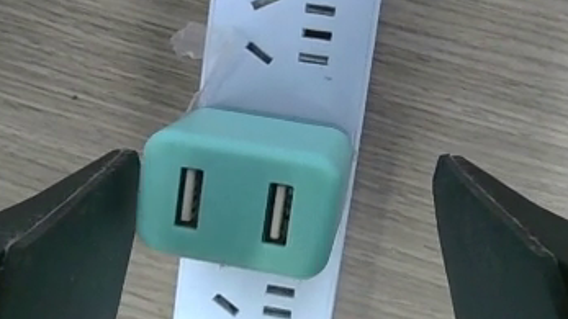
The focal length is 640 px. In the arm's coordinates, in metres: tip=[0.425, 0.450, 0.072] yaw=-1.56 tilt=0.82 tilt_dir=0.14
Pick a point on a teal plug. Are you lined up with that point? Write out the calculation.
Teal plug: at (244, 188)
Going straight down, the gripper lands at: (283, 166)
Offset right in the image ≈ -0.003 m
Offset up in the image ≈ 0.000 m
Image right, in the arm's axes = (cos(yaw), sin(yaw)) = (cos(-1.56), sin(-1.56)) = (0.011, -1.000)
Image up, in the arm's axes = (-sin(yaw), cos(yaw)) = (1.000, 0.011)
Move = offset right × image right + offset up × image up = -0.003 × (0.011, -1.000) + 0.000 × (1.000, 0.011) = (0.000, 0.003) m
New position = tip + move = (0.425, 0.450) + (0.000, 0.003) = (0.425, 0.453) m
Distance to move = √(0.000² + 0.003²) = 0.003 m
Lined up (within 0.02 m)? 0.003 < 0.02, so yes
